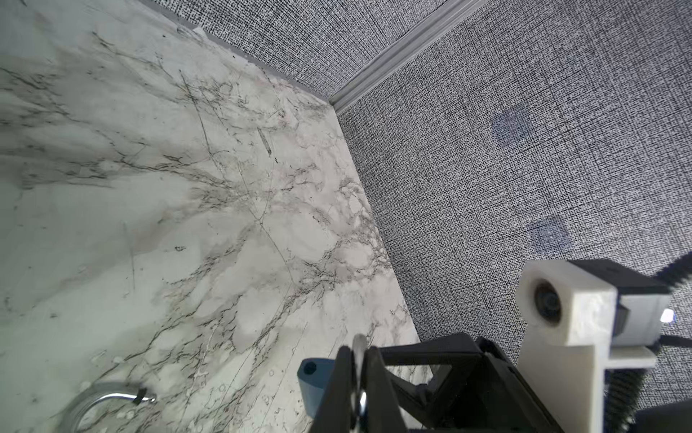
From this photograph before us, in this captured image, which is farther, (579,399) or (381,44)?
(381,44)

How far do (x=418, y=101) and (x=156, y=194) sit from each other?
0.577 meters

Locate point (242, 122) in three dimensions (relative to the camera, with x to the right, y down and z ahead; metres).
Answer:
(-0.167, -0.136, 0.353)

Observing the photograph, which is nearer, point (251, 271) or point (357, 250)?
point (251, 271)

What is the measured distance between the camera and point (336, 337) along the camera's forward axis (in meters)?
0.364

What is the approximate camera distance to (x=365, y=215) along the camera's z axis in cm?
58.2

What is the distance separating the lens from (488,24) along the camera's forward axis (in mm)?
528

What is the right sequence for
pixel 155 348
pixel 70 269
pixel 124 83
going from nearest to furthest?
pixel 70 269 → pixel 155 348 → pixel 124 83

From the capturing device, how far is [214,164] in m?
0.293

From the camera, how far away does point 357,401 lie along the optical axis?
66 mm

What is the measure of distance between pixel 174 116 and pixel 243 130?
89mm

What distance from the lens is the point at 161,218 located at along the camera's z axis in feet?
0.743

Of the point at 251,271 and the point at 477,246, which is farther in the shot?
the point at 477,246

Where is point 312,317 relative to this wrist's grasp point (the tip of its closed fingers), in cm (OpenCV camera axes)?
(-6.0, 7.4, 24.4)

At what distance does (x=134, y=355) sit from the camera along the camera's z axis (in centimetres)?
18.2

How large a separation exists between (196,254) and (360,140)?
54.0cm

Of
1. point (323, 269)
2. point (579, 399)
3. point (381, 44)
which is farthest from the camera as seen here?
point (381, 44)

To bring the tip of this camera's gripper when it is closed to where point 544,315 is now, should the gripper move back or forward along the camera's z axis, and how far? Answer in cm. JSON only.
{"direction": "forward", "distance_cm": 2.8}

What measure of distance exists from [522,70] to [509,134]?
122 mm

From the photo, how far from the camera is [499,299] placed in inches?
22.66

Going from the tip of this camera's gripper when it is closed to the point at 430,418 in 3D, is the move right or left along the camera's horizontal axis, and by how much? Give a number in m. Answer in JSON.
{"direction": "right", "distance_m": 0.052}

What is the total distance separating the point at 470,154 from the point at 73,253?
639mm

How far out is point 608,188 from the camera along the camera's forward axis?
18.44 inches

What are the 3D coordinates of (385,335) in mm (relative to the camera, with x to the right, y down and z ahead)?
(58, 209, 479)

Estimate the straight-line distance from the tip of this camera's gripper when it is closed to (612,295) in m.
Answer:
0.113

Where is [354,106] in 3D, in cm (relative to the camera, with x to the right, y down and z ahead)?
(-0.6, -30.6, 68.7)

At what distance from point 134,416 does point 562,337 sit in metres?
0.271
